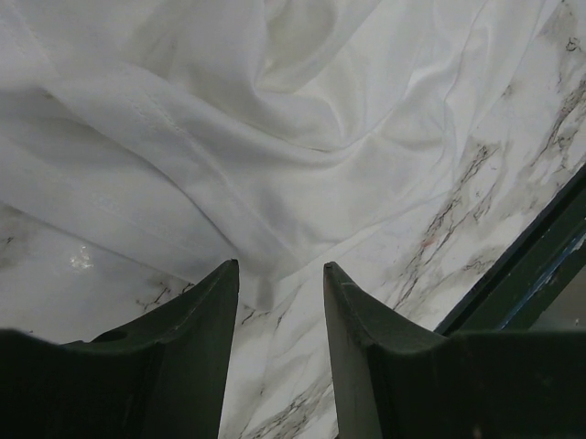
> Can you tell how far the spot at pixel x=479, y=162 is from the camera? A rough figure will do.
23 cm
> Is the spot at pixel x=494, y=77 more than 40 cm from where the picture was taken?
no
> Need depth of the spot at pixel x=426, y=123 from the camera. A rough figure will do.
19 cm
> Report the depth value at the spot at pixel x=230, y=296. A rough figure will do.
12 cm
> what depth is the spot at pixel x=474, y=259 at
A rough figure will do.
28 cm
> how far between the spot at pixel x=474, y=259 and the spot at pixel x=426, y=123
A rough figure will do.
14 cm
